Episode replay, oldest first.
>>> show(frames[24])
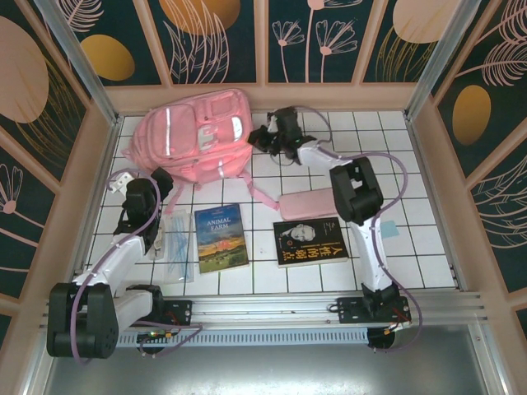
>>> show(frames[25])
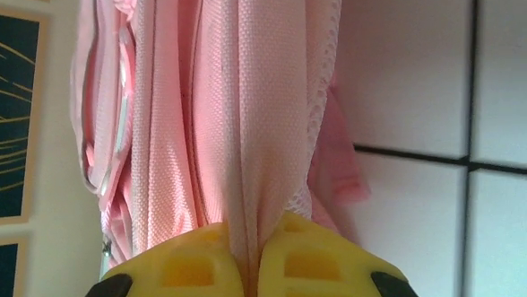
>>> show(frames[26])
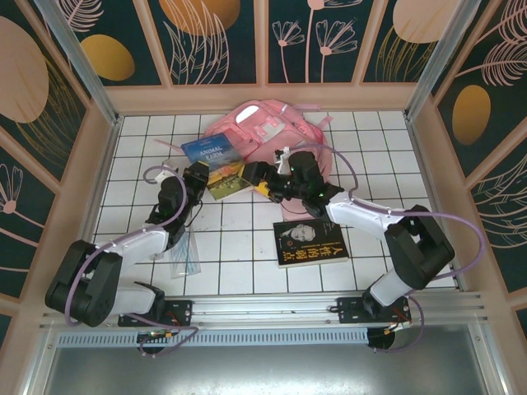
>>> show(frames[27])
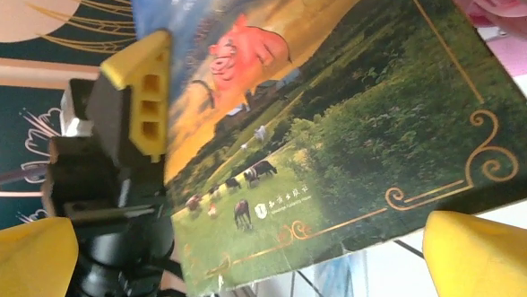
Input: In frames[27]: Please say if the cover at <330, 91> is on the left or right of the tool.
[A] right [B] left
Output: A
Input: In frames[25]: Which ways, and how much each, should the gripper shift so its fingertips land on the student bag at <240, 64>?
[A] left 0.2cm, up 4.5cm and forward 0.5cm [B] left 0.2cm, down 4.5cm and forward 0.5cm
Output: A
